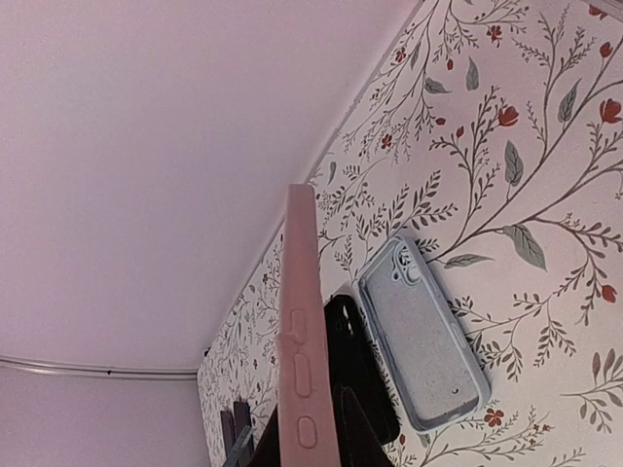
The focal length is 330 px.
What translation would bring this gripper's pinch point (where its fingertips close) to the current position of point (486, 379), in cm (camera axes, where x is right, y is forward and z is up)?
(11.3, 9.1, -4.6)

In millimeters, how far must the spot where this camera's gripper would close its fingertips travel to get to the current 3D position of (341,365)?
232

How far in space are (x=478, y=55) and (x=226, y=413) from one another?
0.721 meters

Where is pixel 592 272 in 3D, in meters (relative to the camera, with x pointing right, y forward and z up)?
(0.152, 0.135, -0.023)

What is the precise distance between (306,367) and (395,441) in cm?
23.4

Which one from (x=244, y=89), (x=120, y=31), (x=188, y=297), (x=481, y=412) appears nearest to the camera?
(x=481, y=412)

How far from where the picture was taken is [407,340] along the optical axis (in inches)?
9.69

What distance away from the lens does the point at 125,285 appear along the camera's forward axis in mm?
539

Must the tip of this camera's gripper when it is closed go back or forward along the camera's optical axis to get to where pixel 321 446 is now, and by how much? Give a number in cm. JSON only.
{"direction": "back", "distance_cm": 3.5}

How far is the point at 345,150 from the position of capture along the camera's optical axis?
0.359m

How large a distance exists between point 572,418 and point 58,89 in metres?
0.509

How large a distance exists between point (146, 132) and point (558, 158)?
0.390m

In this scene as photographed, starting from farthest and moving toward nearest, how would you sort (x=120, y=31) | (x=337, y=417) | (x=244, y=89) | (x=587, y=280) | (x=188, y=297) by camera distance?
1. (x=188, y=297)
2. (x=244, y=89)
3. (x=120, y=31)
4. (x=587, y=280)
5. (x=337, y=417)

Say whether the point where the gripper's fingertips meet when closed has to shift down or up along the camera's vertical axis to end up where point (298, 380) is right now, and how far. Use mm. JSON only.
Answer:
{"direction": "up", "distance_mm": 19}

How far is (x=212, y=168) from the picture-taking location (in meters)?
0.403

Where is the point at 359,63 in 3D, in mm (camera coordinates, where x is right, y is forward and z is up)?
(53, 341, 190)

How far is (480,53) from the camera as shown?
210 mm

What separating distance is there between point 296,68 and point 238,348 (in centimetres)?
48.6

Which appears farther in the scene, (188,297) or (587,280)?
(188,297)

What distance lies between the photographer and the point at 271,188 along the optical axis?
0.456 m

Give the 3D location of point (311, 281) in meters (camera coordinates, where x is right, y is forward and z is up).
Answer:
(0.000, 0.098, -0.015)

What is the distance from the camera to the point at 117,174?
1.200 feet

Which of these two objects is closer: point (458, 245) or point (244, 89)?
point (458, 245)

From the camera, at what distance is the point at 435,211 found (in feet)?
0.798

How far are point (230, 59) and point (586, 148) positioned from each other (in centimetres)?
31.9

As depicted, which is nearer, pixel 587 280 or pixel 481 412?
pixel 587 280

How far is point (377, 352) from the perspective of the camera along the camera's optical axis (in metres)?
0.279
